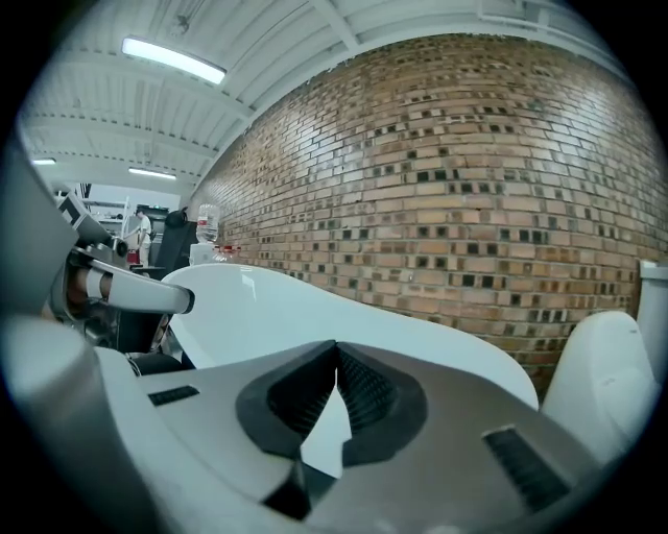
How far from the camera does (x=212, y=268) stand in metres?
0.711

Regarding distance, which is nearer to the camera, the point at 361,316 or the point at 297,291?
the point at 361,316

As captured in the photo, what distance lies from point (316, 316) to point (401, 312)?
0.409 metres

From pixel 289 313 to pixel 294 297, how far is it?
0.303 feet

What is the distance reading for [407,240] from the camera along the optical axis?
24.01 inches

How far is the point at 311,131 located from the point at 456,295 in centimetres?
128.1

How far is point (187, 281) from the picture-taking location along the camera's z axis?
22.17 inches

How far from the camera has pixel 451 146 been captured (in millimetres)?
485

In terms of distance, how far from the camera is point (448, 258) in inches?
20.69

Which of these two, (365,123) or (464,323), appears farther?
(365,123)

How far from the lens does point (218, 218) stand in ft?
5.252

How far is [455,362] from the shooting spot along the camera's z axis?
407mm

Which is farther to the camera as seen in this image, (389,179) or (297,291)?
(297,291)

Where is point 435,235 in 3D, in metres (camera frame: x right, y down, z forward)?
(0.397, -0.114, 0.550)

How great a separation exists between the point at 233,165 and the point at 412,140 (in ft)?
7.152

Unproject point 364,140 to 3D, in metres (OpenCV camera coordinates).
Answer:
(0.162, -0.655, 0.699)

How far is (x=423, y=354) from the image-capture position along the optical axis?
49.7 centimetres

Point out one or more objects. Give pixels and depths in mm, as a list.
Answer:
- tub [314,304]: 799 mm
